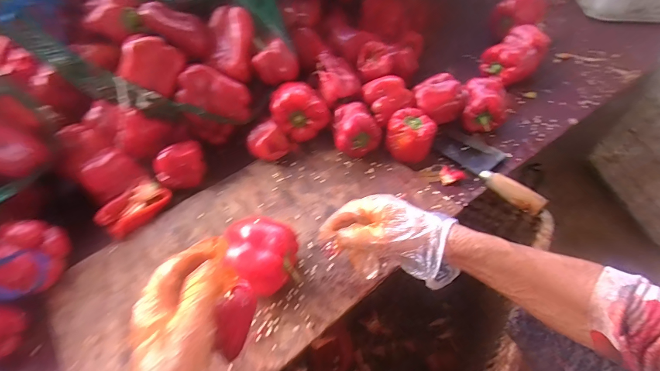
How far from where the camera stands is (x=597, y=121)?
1014 mm

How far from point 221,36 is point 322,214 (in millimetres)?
343

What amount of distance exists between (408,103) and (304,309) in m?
0.390

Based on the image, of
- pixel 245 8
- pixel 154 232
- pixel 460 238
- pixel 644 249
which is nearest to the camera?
pixel 460 238

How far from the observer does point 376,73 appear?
24.02 inches

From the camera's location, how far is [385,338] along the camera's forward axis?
720mm

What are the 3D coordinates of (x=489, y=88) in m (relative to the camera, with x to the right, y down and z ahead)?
(0.290, -0.176, 0.594)

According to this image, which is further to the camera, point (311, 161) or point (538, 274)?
point (311, 161)

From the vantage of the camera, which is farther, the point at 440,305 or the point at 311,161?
the point at 440,305

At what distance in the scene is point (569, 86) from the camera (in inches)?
27.97

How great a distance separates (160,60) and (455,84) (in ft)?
1.615

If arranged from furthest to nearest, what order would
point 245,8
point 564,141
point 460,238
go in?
point 564,141 > point 245,8 > point 460,238

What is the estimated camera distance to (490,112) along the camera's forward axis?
1.917ft

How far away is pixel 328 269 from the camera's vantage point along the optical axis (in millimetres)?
452

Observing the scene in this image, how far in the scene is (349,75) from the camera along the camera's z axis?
0.570 meters

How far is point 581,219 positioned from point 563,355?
0.730 meters

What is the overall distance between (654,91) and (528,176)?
0.337 metres

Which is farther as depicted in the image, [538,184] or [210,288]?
[538,184]

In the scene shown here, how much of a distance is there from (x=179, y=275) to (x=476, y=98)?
54.3 cm

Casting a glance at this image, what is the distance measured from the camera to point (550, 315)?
32.2 centimetres

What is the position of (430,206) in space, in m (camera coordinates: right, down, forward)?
(0.157, 0.032, 0.512)

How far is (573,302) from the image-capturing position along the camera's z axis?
0.301 metres

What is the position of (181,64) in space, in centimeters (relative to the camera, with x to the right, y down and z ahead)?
(-23.8, -19.5, 52.6)
